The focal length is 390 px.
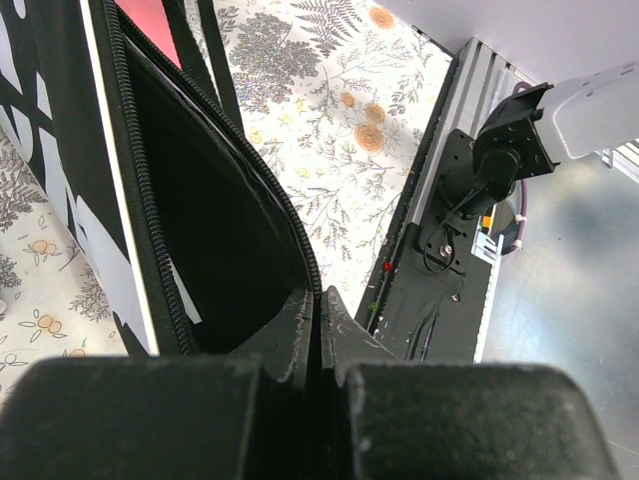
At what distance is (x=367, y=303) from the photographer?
0.41 m

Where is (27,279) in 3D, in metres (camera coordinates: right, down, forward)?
(-0.227, 0.028, 0.298)

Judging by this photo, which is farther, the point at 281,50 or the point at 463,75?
the point at 463,75

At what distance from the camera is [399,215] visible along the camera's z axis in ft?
1.49

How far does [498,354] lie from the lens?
0.44m

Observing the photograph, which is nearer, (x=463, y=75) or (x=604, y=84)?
(x=604, y=84)

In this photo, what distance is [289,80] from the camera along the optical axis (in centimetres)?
45.9

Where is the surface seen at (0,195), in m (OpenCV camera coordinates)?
(-0.258, -0.039, 0.310)

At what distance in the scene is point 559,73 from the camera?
24.75 inches

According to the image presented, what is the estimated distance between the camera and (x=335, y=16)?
527 millimetres

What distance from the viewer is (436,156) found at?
19.67 inches

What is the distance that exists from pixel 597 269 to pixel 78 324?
636 mm

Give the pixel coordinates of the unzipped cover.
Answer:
(210, 230)

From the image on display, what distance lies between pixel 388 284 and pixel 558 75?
498mm

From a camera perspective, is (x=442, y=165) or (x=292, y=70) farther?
(x=442, y=165)

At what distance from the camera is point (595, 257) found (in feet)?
1.83

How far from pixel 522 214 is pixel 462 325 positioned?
0.621 feet

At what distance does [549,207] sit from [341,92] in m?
0.34
